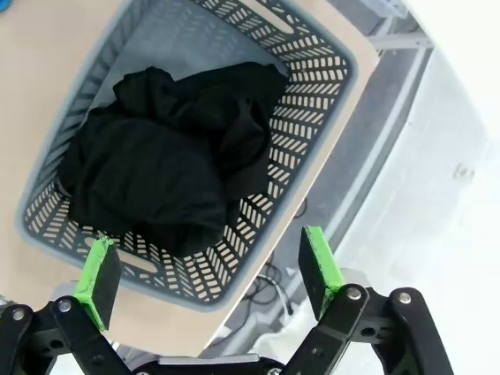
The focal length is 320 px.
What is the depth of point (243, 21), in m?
0.343
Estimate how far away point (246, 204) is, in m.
0.359
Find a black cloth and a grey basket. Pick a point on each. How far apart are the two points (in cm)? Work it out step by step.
Black cloth: pixel (161, 163), depth ≈ 26.9 cm
Grey basket: pixel (183, 25), depth ≈ 35.6 cm
Offset in the image plane ≈ 16.7 cm
Depth offset = 35.6 - 26.9 = 8.7 cm
Straight-line distance = sqrt(offset in the image plane^2 + depth offset^2) = sqrt(16.7^2 + 8.7^2) = 18.8 cm
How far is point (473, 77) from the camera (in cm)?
55.0
